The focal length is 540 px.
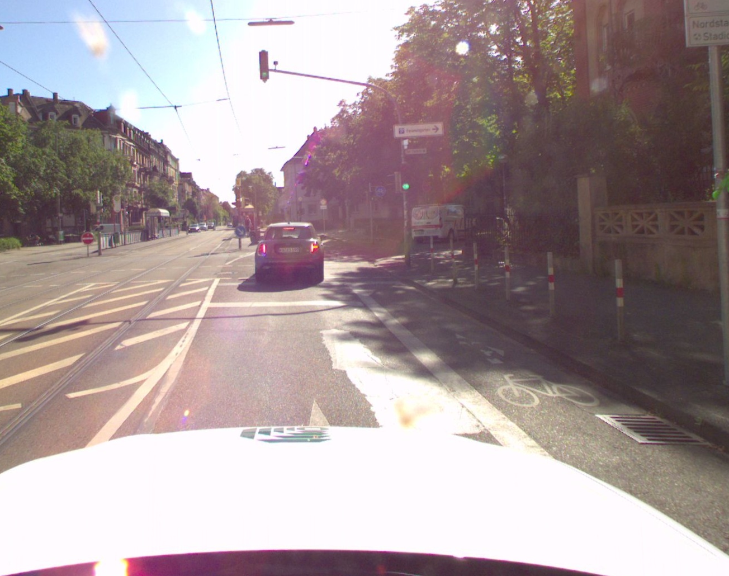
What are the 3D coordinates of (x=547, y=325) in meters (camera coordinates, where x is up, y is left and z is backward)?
(-0.42, -2.23, -7.49)

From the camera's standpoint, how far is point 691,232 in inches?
385

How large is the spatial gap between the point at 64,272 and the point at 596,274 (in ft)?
51.1

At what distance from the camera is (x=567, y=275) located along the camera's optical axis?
12.1 meters

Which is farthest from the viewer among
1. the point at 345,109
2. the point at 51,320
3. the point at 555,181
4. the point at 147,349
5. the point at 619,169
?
the point at 345,109

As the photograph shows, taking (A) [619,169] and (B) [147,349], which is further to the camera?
(A) [619,169]

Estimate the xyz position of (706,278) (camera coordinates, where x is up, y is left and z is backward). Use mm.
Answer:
(227, -5144, -9403)

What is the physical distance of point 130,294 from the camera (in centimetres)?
1088

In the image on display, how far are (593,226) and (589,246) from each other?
0.43m

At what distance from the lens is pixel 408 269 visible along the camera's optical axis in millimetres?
15601

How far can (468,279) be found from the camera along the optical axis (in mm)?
12285

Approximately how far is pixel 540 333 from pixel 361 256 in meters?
14.4

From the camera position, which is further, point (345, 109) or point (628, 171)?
point (345, 109)

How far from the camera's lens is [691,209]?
9.69m

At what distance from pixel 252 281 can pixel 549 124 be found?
7.46 m

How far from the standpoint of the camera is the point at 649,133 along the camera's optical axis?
511 inches

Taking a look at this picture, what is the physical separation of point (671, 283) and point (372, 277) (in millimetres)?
6482

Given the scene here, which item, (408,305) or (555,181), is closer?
(408,305)

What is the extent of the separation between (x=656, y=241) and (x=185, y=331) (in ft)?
26.6

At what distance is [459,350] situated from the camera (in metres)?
6.78

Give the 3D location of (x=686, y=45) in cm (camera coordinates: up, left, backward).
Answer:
(197, -256, -470)

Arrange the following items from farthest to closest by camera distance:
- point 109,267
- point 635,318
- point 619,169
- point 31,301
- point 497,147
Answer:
point 497,147 > point 109,267 > point 619,169 > point 31,301 > point 635,318

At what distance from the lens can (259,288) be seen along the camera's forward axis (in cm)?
1191
